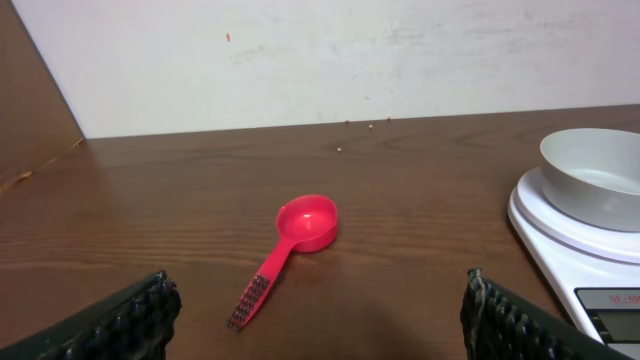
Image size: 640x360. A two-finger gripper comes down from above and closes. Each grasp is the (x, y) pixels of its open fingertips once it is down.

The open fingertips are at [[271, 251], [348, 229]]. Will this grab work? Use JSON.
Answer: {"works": true}

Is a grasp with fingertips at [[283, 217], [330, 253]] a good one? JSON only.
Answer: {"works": true}

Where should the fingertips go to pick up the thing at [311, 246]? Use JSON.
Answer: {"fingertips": [[269, 238], [346, 243]]}

